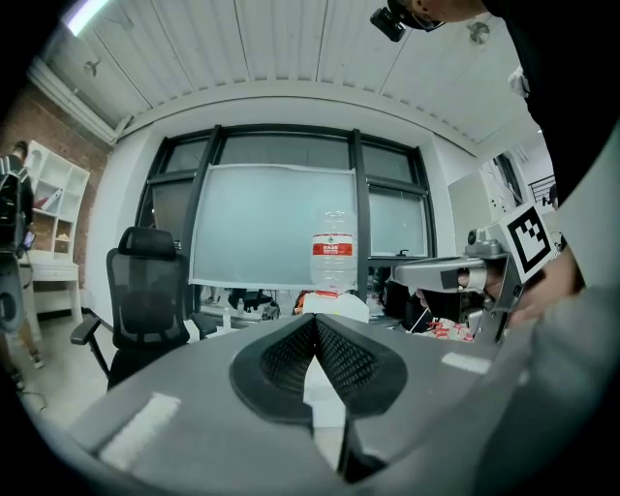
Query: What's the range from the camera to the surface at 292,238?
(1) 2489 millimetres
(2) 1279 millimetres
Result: 2
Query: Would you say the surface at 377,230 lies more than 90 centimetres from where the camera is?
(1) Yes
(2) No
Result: 1
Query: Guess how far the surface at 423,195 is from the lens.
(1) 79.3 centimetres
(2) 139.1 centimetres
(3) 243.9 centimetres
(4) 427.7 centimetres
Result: 2
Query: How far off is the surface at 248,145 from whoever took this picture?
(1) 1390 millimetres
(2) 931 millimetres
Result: 1
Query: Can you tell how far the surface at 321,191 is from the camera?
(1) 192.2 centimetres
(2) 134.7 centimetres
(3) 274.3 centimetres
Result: 2
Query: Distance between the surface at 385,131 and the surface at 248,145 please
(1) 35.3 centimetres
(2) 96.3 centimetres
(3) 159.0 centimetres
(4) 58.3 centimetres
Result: 3
